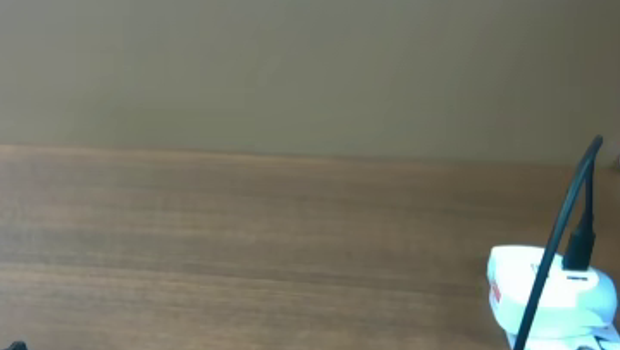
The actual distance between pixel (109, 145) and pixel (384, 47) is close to 33.7 cm.
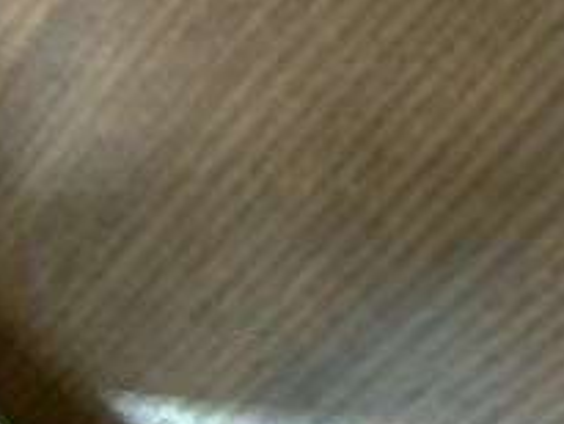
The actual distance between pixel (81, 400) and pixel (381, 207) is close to 4.6 cm.
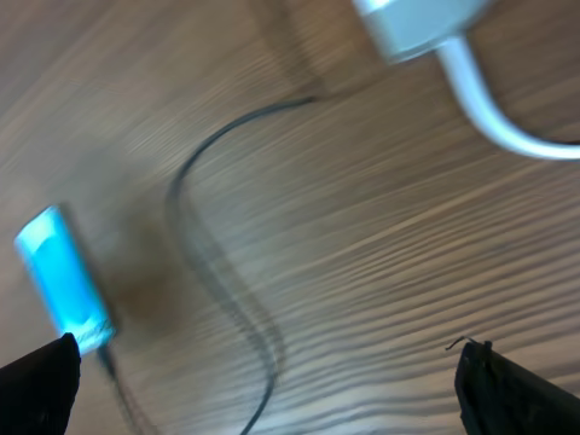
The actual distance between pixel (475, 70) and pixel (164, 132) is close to 23.5 cm.
